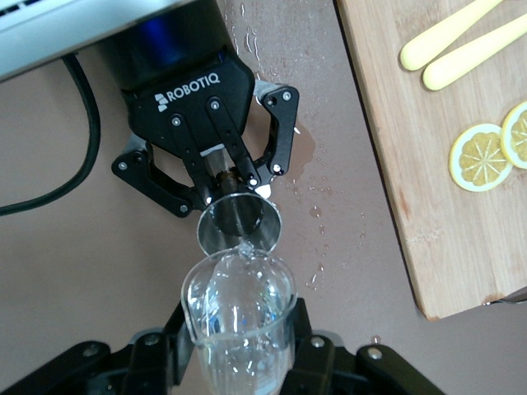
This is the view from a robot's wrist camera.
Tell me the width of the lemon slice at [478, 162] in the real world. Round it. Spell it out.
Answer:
Five centimetres
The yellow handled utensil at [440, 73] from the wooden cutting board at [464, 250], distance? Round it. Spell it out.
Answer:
Sixteen centimetres
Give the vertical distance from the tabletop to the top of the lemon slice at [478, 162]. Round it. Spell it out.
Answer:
Two centimetres
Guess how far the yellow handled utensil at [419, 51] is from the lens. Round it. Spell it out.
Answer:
Twenty-five centimetres
